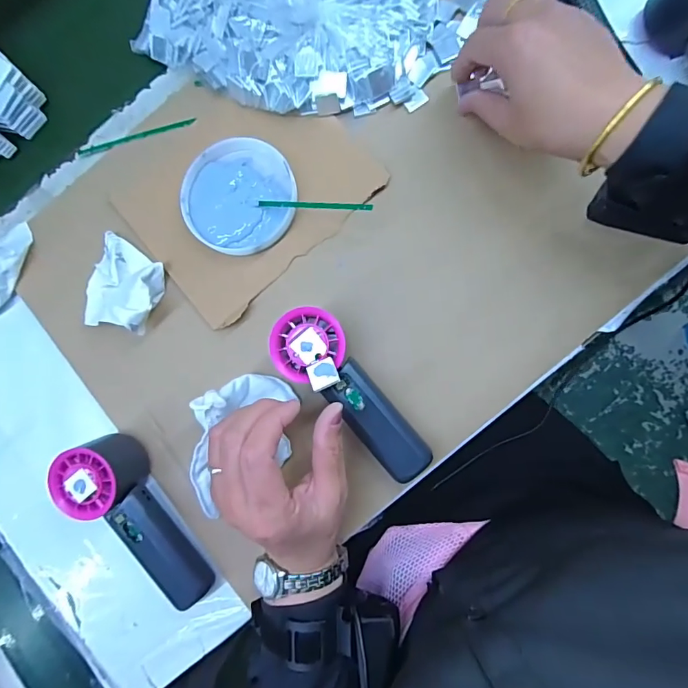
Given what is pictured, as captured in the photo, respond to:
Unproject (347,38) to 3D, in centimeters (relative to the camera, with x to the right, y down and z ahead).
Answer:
(0.3, -25.7, 36.8)

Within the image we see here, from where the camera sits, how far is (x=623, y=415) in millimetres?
1016

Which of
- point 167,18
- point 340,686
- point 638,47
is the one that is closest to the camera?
point 340,686

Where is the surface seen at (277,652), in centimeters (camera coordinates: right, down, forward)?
(-4.8, 22.4, 31.9)

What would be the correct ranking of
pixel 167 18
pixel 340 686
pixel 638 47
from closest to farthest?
pixel 340 686
pixel 638 47
pixel 167 18

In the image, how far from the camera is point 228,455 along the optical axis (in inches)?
10.73

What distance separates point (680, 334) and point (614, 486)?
0.763 meters

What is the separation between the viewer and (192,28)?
1.342 feet

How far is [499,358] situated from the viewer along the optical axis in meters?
0.372

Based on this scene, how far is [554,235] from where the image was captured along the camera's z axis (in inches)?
14.19

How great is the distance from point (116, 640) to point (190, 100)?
48.8 centimetres

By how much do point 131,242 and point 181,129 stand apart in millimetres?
117

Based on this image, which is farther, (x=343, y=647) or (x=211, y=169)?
(x=211, y=169)

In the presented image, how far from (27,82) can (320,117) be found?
296mm

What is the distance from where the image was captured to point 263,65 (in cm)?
37.9

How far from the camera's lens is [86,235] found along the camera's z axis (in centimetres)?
40.7

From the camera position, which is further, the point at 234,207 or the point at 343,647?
the point at 234,207

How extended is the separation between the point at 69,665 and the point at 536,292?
517mm

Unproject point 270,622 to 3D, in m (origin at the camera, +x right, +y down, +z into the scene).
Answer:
(-0.054, 0.205, 0.323)

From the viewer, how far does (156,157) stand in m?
0.412

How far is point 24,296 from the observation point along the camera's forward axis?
1.352 ft

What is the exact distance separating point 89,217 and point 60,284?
0.069 m

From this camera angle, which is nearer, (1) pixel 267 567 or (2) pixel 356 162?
(1) pixel 267 567
